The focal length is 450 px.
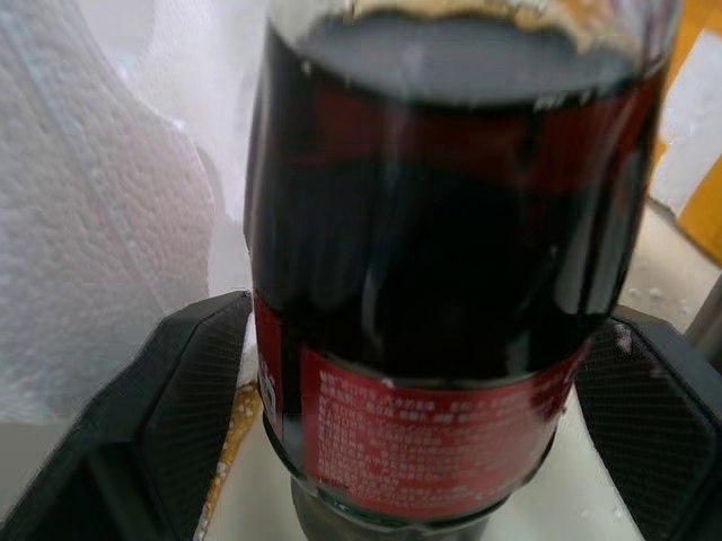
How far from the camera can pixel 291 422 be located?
0.066 metres

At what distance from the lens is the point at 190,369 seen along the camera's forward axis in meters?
0.067

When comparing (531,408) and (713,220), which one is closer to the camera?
(531,408)

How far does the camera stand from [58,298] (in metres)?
0.067

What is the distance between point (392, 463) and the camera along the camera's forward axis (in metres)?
0.060

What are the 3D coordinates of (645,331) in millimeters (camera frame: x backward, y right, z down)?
(-72, 47, 10)

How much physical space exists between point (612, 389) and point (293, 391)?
0.180 ft

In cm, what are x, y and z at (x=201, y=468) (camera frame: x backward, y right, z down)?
(-7.0, -2.5, 3.1)

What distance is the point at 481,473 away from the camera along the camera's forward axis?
62 millimetres

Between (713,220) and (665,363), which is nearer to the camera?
(665,363)

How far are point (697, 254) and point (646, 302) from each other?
45 millimetres

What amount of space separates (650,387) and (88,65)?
0.096 metres

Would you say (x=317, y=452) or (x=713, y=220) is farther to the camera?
(x=713, y=220)

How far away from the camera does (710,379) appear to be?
0.063 meters

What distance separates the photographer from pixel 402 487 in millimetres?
62

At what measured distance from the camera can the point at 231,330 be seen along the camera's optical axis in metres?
0.081
